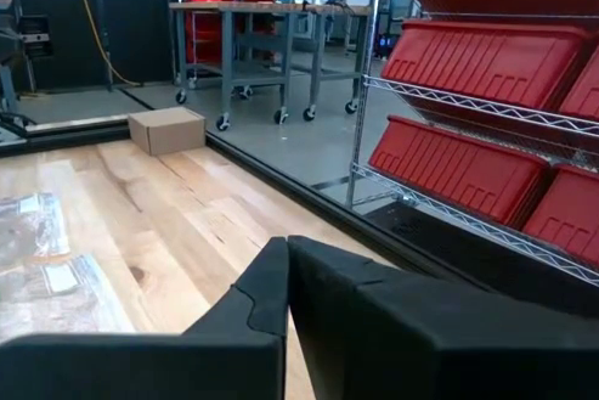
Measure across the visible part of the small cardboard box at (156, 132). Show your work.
Real size ≈ 13.0 cm
Edges: (131, 136), (203, 125)
Apparent size = √((203 − 131)² + (136 − 125)²) = 73 px
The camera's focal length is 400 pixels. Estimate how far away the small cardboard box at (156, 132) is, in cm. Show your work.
Depth = focal length × real size ÷ apparent size = 400 × 13.0 ÷ 73 = 71.2 cm
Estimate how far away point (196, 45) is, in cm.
388.3
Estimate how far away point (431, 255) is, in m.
0.375
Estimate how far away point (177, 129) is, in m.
0.672
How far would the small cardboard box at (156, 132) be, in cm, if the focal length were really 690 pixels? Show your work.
Depth = focal length × real size ÷ apparent size = 690 × 13.0 ÷ 73 = 122.9 cm
